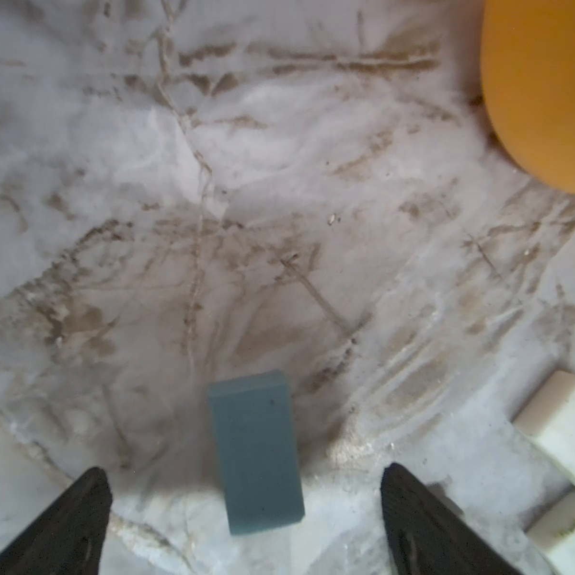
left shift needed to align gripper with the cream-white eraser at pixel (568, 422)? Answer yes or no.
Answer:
no
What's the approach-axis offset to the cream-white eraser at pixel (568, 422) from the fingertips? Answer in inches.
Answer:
0.6 inches
